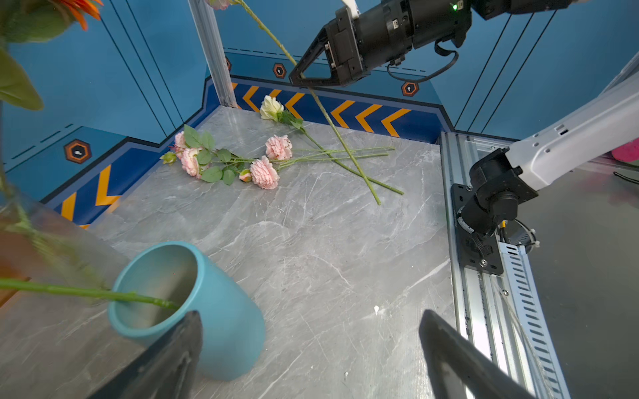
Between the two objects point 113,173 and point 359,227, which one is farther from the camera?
point 113,173

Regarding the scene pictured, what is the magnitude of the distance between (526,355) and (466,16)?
1.426 feet

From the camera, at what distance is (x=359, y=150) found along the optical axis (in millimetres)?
621

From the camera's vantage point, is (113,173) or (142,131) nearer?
(113,173)

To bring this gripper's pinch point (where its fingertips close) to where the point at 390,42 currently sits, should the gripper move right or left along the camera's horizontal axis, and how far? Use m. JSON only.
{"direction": "right", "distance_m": 0.089}

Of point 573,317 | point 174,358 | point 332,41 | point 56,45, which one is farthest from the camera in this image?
point 56,45

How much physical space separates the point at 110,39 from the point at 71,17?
361mm

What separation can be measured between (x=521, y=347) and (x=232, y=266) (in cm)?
47.7

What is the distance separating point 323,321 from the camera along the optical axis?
14.03 inches

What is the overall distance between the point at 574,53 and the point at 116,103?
100.4 centimetres

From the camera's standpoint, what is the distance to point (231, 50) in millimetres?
710

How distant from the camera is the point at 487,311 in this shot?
368 millimetres

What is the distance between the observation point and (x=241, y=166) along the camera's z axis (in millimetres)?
571

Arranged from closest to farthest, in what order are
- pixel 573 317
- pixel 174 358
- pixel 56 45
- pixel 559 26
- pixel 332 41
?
pixel 174 358, pixel 332 41, pixel 573 317, pixel 56 45, pixel 559 26

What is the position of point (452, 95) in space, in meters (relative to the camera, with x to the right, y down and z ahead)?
(0.378, -0.251, 0.602)

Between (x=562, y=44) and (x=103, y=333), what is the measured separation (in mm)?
1000

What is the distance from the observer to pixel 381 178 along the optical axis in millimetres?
555

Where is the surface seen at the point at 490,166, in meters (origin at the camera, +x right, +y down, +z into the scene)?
(0.299, -0.044, 0.373)

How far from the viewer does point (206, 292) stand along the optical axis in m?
0.182

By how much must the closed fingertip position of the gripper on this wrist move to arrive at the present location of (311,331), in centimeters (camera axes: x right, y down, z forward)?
(0.1, 14.8, 25.4)

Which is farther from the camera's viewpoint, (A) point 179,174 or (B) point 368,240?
(A) point 179,174

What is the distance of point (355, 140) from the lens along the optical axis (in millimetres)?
650

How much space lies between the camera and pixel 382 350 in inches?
13.10

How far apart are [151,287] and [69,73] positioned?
0.473 meters

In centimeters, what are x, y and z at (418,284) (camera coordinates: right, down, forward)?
(18.7, 14.7, 39.2)

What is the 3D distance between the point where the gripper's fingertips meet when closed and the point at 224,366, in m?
0.229

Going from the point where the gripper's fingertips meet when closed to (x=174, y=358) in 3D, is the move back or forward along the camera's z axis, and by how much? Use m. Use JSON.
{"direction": "back", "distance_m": 0.021}
